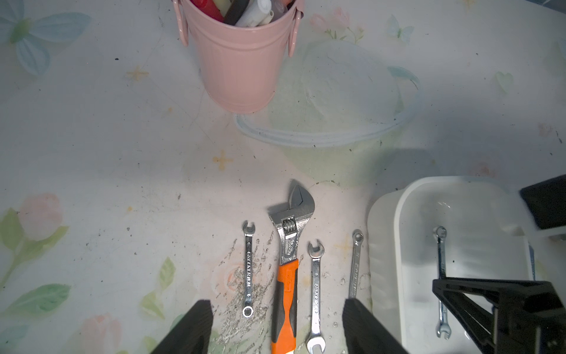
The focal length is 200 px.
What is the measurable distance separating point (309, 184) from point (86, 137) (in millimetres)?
262

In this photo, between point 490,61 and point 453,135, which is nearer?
point 453,135

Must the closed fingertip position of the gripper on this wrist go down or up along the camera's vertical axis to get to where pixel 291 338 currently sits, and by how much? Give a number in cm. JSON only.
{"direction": "down", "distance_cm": 10.6}

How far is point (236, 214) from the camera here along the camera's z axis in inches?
9.39

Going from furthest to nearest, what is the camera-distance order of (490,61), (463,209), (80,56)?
(490,61) > (463,209) > (80,56)

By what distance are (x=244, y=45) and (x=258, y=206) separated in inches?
6.02

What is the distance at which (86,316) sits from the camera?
0.673ft

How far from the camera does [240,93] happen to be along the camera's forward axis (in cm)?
21.1

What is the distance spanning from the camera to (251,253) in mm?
234

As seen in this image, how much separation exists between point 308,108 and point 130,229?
254 mm

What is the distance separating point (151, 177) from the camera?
228mm

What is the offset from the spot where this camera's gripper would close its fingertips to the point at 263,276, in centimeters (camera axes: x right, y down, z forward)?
(-1.5, 4.7, 14.1)

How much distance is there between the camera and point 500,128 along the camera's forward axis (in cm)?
31.7

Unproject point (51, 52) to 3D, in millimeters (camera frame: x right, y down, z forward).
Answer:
(-254, -146, 224)

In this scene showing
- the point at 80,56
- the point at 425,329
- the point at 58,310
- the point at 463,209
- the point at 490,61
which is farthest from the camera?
the point at 490,61

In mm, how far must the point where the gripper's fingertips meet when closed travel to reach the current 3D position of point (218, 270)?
154

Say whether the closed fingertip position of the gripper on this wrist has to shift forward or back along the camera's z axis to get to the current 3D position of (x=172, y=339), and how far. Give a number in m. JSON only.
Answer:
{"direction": "back", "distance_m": 0.028}

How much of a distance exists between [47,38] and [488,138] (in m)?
0.604

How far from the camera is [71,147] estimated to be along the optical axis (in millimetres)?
218

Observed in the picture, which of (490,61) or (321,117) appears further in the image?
(490,61)

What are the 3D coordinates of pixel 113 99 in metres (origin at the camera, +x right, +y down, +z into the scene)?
(-0.189, -0.097, 0.230)

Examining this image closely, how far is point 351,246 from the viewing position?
257mm

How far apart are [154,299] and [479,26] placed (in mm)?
611

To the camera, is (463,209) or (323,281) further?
(463,209)

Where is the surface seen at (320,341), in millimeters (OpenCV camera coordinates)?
(53, 169, 237)

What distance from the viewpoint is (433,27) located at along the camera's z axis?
1.041 ft

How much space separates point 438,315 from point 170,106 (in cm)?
42.5
